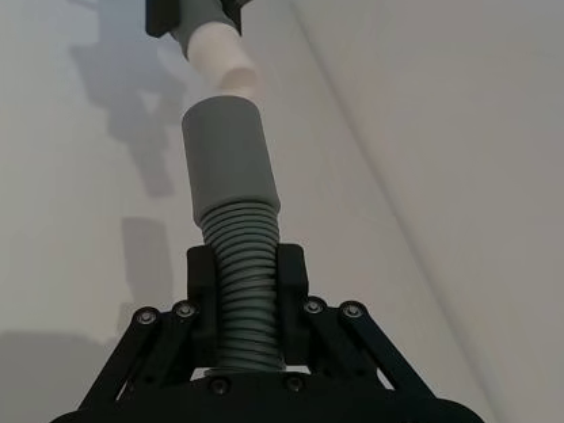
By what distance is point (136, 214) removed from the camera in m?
0.315

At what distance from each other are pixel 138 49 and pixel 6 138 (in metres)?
0.165

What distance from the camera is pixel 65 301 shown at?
0.828 ft

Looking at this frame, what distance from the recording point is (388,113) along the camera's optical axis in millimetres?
607

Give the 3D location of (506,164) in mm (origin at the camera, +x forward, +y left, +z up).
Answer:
(501, -200, 43)

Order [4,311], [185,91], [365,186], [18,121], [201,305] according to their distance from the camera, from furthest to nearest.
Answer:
[365,186], [185,91], [18,121], [4,311], [201,305]

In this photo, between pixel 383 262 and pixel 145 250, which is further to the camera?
pixel 383 262

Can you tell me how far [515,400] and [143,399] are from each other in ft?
1.416

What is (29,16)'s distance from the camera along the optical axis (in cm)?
35.7

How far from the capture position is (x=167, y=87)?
1.350 ft

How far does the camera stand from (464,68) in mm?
542

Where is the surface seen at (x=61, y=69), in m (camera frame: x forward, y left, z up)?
(0.348, 0.151, 0.097)

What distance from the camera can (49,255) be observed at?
0.261m

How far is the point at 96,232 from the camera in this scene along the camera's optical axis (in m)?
0.289

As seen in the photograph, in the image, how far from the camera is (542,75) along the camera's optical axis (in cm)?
48.4

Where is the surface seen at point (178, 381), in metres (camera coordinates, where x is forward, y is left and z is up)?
(0.139, 0.027, -0.045)

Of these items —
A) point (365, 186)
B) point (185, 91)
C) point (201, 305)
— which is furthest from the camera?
point (365, 186)

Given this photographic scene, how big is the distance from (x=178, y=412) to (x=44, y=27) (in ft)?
1.106

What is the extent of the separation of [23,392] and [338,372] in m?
0.146

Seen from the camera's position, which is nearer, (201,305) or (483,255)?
(201,305)

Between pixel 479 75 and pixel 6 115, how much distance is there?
429mm

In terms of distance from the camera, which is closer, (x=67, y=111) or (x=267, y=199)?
(x=267, y=199)

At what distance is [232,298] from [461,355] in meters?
0.372
